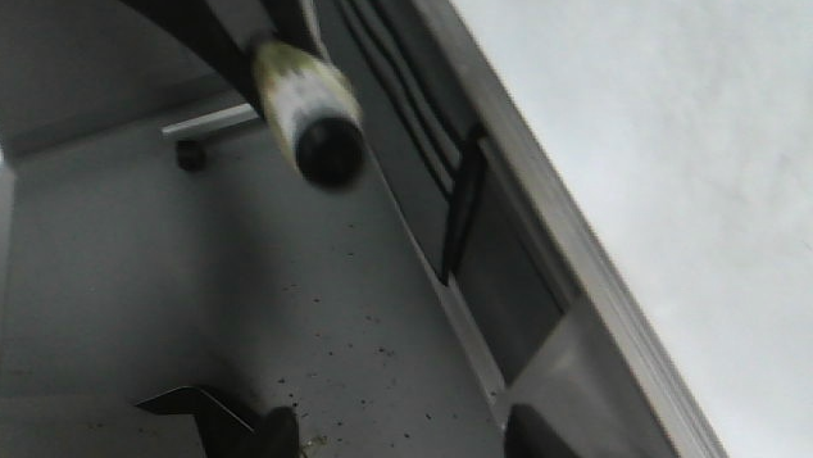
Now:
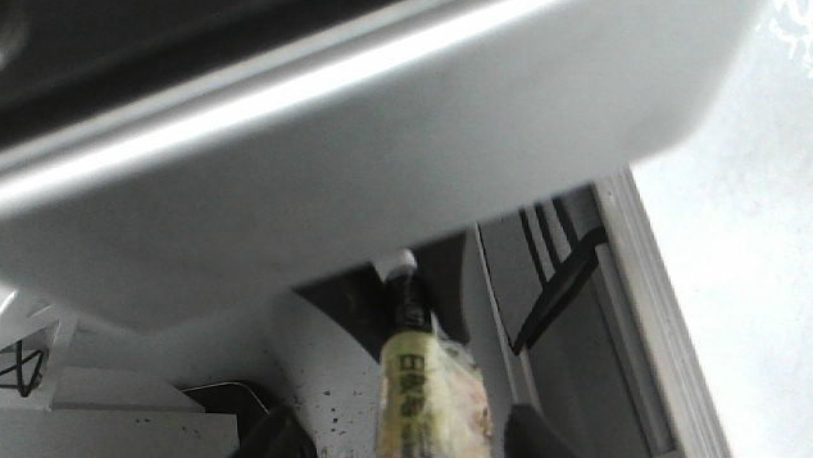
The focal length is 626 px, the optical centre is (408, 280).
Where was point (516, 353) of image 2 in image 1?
[446, 285]
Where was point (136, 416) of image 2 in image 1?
[88, 421]
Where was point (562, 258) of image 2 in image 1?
[455, 164]
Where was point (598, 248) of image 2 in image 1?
[480, 142]
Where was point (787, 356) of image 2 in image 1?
[628, 155]
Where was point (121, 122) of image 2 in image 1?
out of view
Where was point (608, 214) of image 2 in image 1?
[470, 86]
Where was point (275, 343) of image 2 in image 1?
[220, 345]
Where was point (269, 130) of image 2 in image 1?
out of view
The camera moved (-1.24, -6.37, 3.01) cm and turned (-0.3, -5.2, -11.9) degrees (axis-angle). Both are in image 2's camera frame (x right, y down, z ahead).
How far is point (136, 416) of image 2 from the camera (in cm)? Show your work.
Same point in image 1: (88, 421)
Lens distortion: small
Without the rotation = (88, 421) rotated by (0.3, 5.2, 11.9) degrees = (136, 351)
Disparity in y = 351 − 416 = -65 px
Pixels from centre = 351 − 280 = 71 px
Depth = (focal length × move down − pixels from centre × move ahead) / disparity = (626 × (-6.37) − 71 × 3.01) / (-65) = (-3987.62 − 213.71) / (-65) = -4201.33 / (-65) = 64.6 cm
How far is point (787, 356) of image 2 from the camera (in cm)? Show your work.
Same point in image 1: (628, 155)
Lens distortion: small
Without the rotation = (628, 155) rotated by (0.3, 5.2, 11.9) degrees = (717, 203)
Disparity in y = 203 − 356 = -153 px
Pixels from centre = 203 − 280 = -77 px
Depth = (focal length × move down − pixels from centre × move ahead) / disparity = (626 × (-6.37) − (-77) × 3.01) / (-153) = (-3987.62 − (-231.77)) / (-153) = -3755.85 / (-153) = 24.5 cm
